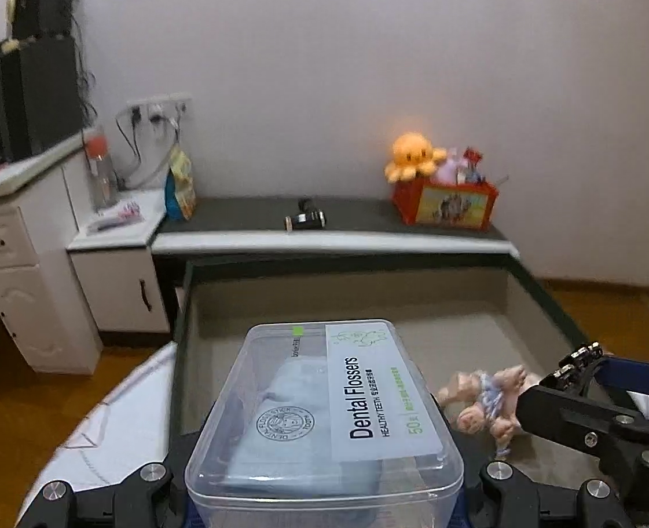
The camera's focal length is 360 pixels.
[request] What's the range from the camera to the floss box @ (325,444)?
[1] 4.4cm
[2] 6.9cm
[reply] 2
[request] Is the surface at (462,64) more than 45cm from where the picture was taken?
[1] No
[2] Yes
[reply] 2
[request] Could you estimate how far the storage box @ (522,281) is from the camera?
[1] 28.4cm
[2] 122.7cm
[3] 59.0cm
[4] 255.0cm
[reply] 1
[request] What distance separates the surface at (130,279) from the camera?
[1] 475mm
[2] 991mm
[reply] 2
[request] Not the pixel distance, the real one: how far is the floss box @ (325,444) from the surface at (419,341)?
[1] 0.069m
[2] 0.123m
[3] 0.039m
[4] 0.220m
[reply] 4
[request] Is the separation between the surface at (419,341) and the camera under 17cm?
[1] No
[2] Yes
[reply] 1
